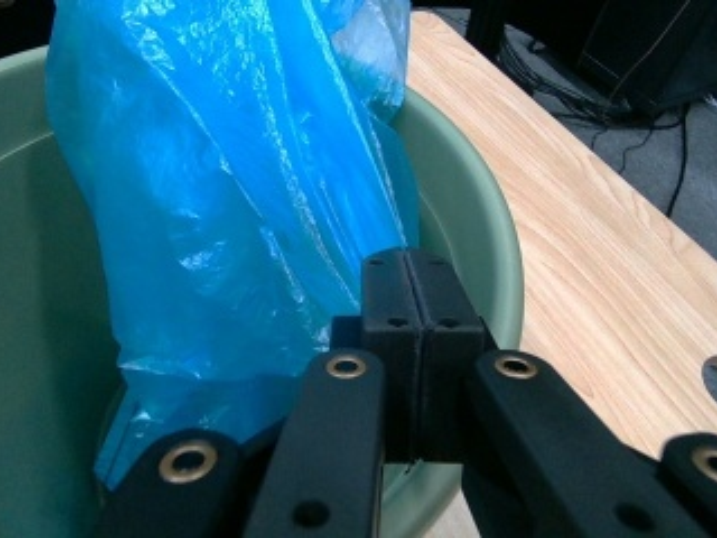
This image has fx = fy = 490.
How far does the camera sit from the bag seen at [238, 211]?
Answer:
0.116 m
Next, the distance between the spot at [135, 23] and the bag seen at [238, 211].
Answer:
0.050 m
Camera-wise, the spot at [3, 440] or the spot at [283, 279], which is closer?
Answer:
the spot at [283, 279]
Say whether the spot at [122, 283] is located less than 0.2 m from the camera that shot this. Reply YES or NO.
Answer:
YES
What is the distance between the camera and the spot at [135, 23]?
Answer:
0.113 m
